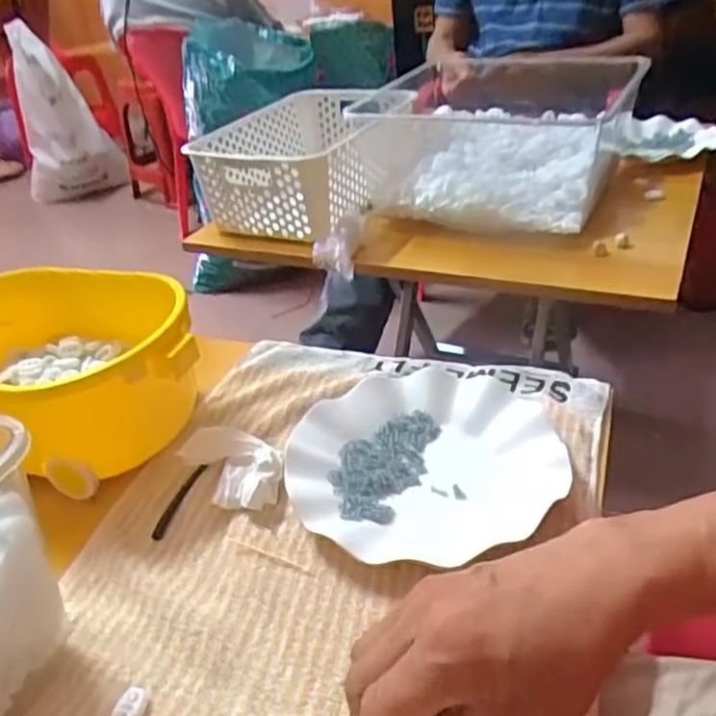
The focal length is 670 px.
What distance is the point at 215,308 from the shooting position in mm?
1829

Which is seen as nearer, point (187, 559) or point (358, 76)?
point (187, 559)

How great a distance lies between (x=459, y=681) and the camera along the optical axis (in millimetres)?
263

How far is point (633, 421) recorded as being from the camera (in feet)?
4.82

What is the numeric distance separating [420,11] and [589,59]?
395 mm

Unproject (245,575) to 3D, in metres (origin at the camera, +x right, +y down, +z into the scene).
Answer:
(-0.069, 0.133, 0.412)

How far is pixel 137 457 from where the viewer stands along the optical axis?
497 millimetres

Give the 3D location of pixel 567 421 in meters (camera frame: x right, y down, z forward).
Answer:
(0.154, 0.046, 0.495)

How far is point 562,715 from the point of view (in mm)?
273

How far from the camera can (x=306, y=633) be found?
373mm

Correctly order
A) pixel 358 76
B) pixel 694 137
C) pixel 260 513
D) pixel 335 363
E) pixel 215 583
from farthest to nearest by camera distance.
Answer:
pixel 358 76 → pixel 694 137 → pixel 335 363 → pixel 260 513 → pixel 215 583

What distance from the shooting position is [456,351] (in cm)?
139.9

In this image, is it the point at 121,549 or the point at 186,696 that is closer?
the point at 186,696

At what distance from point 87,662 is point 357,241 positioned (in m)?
0.52

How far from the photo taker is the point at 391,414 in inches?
20.07

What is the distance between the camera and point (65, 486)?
1.585 feet

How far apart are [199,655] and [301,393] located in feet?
0.77

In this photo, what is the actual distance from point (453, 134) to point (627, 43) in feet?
2.56

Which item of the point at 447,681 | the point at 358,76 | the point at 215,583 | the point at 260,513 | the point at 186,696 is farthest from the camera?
the point at 358,76

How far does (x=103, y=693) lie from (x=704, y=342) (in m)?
1.39

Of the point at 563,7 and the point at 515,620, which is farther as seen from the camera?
the point at 563,7

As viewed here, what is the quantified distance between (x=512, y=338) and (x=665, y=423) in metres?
0.42

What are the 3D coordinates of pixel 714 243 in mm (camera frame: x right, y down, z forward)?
(813, -260, 1534)
